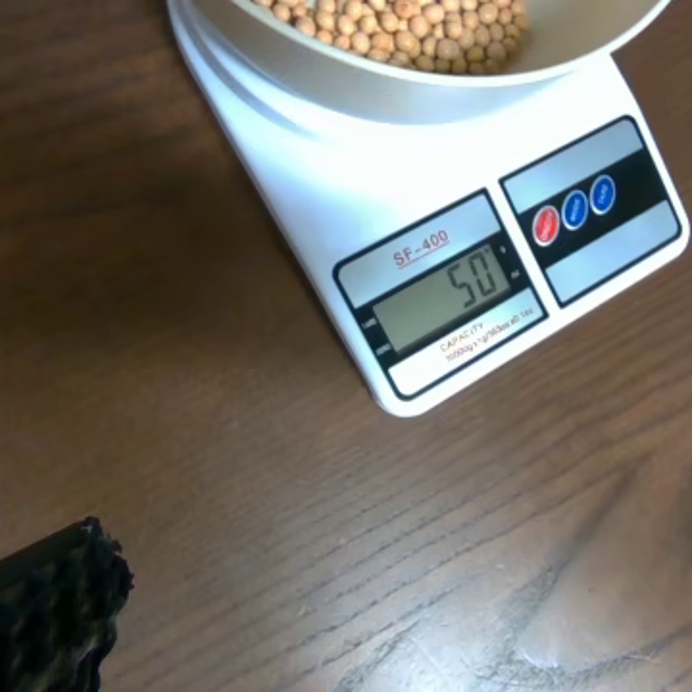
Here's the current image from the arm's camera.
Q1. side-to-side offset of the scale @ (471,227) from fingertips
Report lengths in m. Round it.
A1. right by 0.02

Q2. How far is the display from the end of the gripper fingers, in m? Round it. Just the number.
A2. 0.15

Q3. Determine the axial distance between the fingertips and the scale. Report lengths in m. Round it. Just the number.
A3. 0.16

